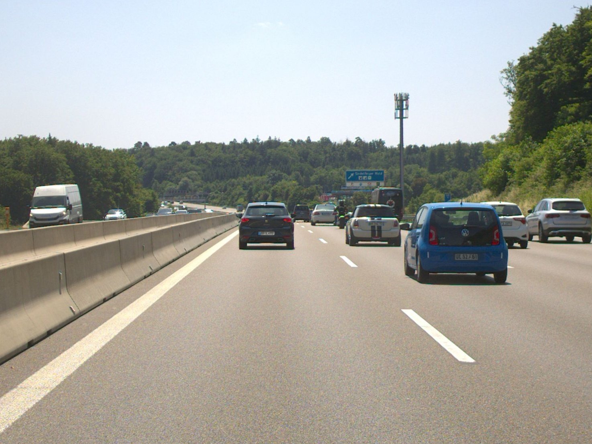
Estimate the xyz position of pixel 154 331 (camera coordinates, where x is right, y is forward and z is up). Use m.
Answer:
(-1.62, 15.67, -1.25)

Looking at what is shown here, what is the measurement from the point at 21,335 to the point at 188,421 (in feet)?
13.8

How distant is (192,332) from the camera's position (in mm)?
15615

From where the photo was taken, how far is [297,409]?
1006 centimetres

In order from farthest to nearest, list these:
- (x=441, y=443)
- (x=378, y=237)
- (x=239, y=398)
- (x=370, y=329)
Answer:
(x=378, y=237) → (x=370, y=329) → (x=239, y=398) → (x=441, y=443)

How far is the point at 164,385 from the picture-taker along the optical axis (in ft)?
36.7

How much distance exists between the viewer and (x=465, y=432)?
901cm

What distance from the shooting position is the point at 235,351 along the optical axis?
1373 cm

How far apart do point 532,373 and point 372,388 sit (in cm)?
177

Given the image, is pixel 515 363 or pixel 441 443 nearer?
pixel 441 443

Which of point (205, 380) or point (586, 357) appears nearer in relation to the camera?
point (205, 380)

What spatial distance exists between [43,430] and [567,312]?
11.0m

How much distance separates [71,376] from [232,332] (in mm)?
4109

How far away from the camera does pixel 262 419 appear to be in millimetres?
9500

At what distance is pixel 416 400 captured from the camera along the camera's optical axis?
410 inches

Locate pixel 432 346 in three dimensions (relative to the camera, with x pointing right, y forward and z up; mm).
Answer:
(1421, 14279, -1278)

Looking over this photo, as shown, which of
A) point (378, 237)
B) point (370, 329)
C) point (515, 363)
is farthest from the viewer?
point (378, 237)

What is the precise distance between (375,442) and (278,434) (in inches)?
24.8

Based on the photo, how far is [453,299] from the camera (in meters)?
20.8

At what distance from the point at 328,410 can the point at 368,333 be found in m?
5.51

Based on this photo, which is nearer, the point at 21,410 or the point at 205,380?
the point at 21,410

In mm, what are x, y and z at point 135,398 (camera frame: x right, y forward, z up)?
(-1243, 10640, -1355)

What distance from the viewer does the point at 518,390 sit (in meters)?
11.0
